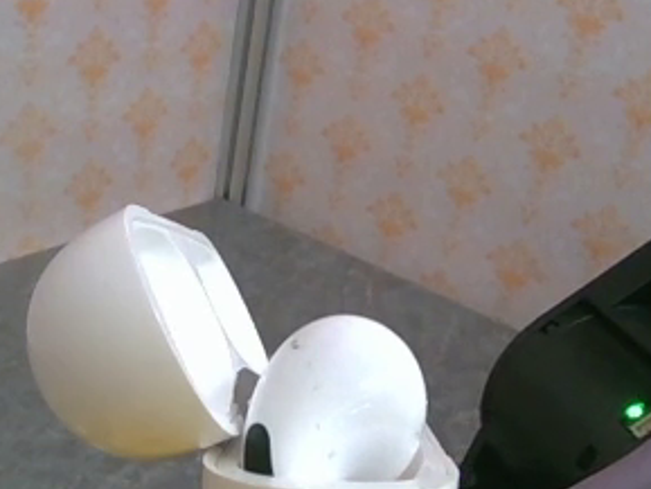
Input: In terms of depth, which comes first from the camera: the seated earbud @ (x=343, y=393) or the point at (x=611, y=363)? Tell me briefly.
Output: The seated earbud @ (x=343, y=393), by the look of it.
Input: Based on this photo, what's the distance between the seated earbud @ (x=343, y=393) and the point at (x=580, y=120) in inches? A rough figure will do. Tell me briefly.
Output: About 30 inches, straight-line.
Input: closest to cam between the lid @ (x=129, y=336) and the point at (x=7, y=316)? Answer in a sentence.
Output: The lid @ (x=129, y=336) is nearer the lens.
Input: How far does the point at (x=221, y=251) lie from the point of view of this shot in inches? A rough figure will do. Tell me briefly.
Output: 34 inches.
Input: From the camera, how far is the point at (x=580, y=120) in inches? A rough figure will do. Tell me briefly.
Output: 31 inches from the camera.
Input: Need depth of the point at (x=631, y=34) from the camera. Answer in inches. A rough figure will do. Tell me briefly.
Output: 29 inches, roughly.
Input: Depth of the point at (x=161, y=469) from the viewer in inches? A rough figure will do. Tell me briefly.
Output: 22 inches or so.
Input: How far do you reckon the lid @ (x=129, y=336) is from the point at (x=7, y=316) in inches? A rough figure will do. Tell me briefly.
Output: Best guess: 26 inches.
